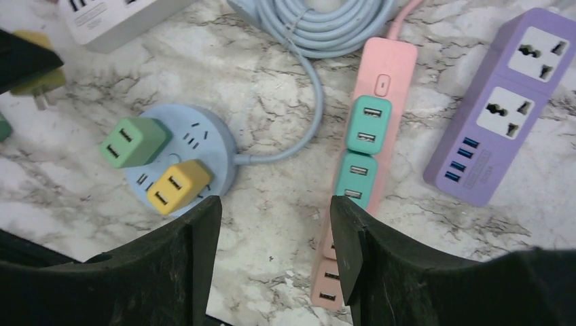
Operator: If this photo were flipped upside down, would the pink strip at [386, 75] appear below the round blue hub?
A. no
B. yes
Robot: B
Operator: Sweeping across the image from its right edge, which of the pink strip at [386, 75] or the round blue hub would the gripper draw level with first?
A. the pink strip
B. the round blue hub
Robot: A
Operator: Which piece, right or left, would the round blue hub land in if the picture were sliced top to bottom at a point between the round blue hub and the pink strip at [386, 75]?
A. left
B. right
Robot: A
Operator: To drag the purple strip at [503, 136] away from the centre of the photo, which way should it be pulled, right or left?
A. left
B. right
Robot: B
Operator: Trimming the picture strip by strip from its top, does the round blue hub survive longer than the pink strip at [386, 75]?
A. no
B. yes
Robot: B
